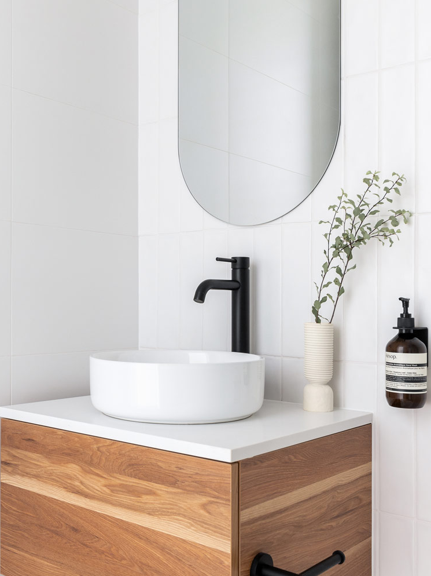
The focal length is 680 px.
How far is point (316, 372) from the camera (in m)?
1.347
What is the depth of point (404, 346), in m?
1.229
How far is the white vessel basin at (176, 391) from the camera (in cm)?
117.2
